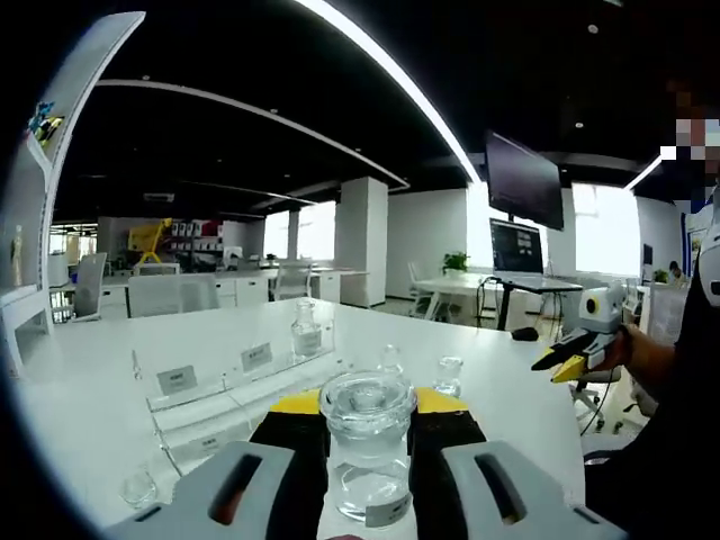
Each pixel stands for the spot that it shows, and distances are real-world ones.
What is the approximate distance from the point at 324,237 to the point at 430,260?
240.4 centimetres

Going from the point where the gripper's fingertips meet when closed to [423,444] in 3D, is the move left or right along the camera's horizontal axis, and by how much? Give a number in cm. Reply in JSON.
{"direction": "right", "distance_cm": 2.0}

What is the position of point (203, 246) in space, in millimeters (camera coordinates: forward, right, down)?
(4909, -4123, -658)

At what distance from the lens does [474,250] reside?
14.851 ft

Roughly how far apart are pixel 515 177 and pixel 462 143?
2703 millimetres

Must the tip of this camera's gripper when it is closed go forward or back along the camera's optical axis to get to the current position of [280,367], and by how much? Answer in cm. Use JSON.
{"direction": "forward", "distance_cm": 19.0}

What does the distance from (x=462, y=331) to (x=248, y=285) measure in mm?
2187

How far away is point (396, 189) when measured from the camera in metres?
5.25

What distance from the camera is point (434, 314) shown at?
2.48 metres

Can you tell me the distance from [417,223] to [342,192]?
5.855 ft

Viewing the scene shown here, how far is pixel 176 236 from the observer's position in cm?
437.5

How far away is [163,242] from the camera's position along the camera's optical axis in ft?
13.52

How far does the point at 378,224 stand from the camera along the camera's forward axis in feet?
15.21

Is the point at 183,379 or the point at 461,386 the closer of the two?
the point at 183,379

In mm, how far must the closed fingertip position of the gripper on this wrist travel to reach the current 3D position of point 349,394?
35

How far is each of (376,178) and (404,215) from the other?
115.5 cm

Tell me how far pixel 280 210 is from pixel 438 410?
238.16 inches

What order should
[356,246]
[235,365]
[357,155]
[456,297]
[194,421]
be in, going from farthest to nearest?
1. [356,246]
2. [357,155]
3. [456,297]
4. [235,365]
5. [194,421]

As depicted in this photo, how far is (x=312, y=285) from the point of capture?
306.6cm

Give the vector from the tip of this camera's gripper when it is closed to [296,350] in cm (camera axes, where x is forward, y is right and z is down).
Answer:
(22.9, -11.1, 7.3)

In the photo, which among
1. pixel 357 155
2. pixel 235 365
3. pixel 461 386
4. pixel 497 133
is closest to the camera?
pixel 461 386

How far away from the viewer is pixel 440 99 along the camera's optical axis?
6.962ft

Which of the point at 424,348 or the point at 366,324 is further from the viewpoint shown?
the point at 366,324

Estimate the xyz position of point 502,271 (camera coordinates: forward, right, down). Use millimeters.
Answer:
(850, 543, -6)

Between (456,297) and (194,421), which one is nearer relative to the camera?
(194,421)

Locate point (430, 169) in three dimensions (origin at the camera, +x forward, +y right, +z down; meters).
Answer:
(4.230, 1.229, -2.031)

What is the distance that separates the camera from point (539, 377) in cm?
37.4
